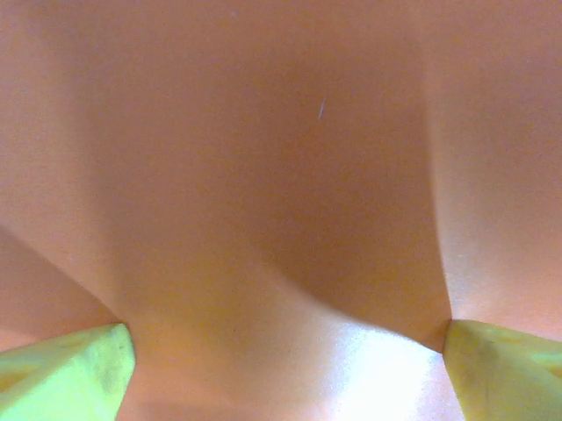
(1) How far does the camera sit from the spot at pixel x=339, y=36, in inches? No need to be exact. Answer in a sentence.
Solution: Looking through the camera, the spot at pixel x=339, y=36 is about 3 inches away.
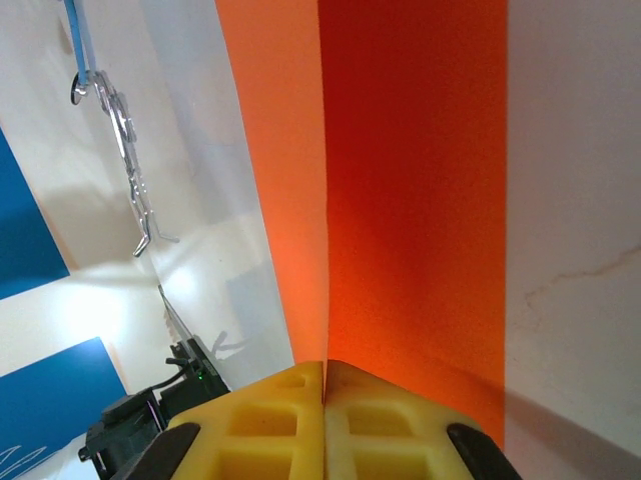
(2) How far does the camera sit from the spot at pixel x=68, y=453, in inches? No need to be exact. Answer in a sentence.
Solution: Looking through the camera, the spot at pixel x=68, y=453 is about 26 inches away.
